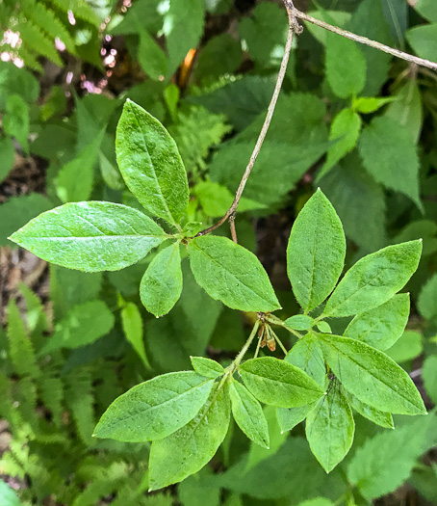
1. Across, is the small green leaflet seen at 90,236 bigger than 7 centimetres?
No.
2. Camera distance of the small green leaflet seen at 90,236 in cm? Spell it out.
Twenty-four centimetres.
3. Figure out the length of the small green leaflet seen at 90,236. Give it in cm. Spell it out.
Six centimetres.
